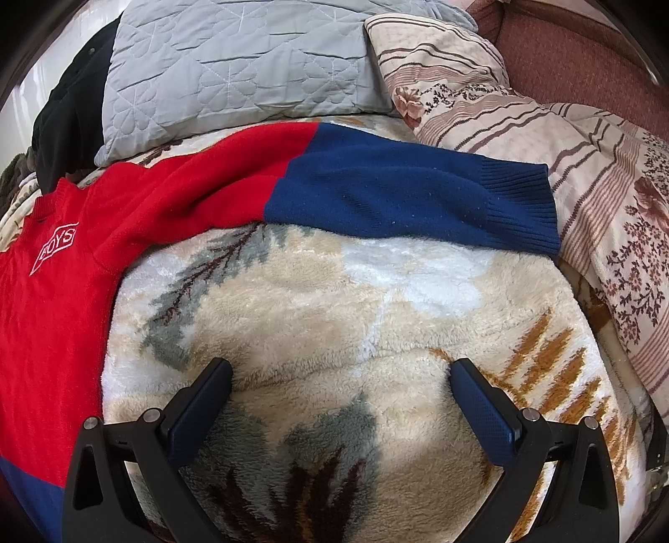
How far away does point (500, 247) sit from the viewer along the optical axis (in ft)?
0.472

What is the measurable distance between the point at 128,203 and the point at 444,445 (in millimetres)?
256

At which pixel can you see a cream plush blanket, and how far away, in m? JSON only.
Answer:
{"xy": [334, 317], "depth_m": 0.111}

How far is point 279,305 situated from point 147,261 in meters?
0.103

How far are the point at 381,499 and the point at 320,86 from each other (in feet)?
1.273

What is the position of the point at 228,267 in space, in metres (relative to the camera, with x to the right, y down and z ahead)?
(-0.063, -0.010, 0.136)

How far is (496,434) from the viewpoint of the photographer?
0.060 m

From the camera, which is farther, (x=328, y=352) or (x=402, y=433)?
(x=328, y=352)

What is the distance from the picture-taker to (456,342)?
0.337 ft

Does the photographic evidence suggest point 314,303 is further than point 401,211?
No

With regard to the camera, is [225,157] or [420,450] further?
[225,157]

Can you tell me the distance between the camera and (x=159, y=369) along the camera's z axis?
0.090 m

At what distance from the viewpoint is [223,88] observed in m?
0.224

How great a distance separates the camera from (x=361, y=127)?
0.264 metres

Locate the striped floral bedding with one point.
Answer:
[606,188]

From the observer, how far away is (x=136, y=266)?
5.17 inches

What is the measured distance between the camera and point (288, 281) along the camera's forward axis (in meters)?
0.128

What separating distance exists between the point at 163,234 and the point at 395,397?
157mm

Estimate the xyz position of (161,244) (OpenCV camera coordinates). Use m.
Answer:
(-0.116, -0.027, 0.137)
